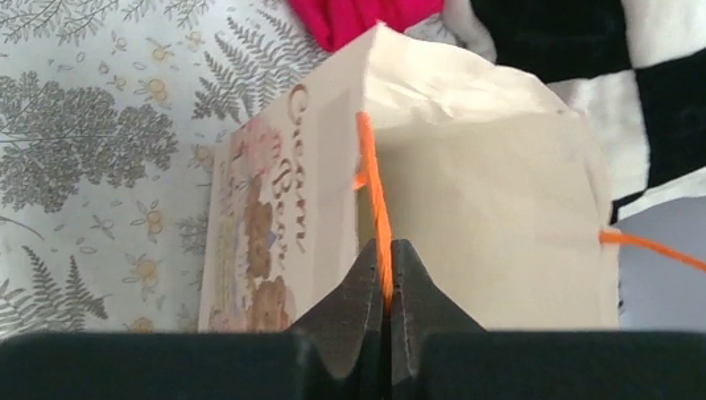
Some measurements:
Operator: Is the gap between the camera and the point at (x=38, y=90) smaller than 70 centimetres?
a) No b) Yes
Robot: b
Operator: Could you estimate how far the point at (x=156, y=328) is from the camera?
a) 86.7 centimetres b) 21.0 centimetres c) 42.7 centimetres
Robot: c
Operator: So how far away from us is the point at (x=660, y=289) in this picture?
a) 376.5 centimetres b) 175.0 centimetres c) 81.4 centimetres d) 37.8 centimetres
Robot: c
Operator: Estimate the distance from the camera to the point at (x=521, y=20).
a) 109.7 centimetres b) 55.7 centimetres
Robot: b
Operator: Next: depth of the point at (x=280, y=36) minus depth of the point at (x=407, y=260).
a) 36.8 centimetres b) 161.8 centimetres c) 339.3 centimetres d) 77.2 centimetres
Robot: a
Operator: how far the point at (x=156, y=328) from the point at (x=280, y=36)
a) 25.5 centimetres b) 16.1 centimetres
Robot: a
